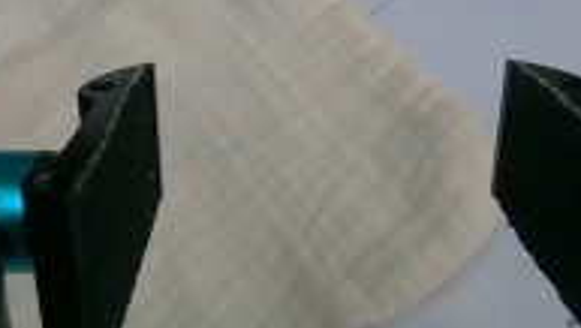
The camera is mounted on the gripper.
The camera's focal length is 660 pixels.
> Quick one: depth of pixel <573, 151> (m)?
0.09 m, roughly.
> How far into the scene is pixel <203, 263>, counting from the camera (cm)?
Somewhere near 19 cm.
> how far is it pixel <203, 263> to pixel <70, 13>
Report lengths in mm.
112 mm
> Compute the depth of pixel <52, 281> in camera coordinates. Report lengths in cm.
Around 7 cm.
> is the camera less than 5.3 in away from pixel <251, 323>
nope
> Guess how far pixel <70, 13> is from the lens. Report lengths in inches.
Close to 9 in.
